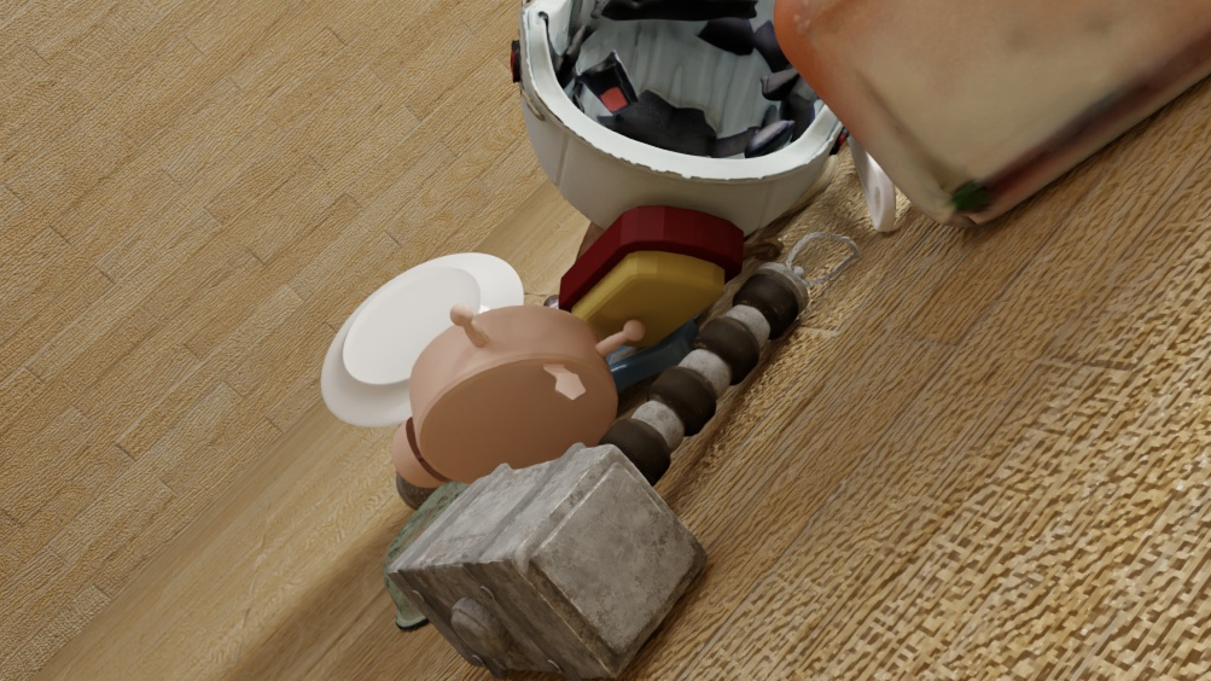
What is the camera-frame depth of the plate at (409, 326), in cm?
93.5
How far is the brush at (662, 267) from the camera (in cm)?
73.9
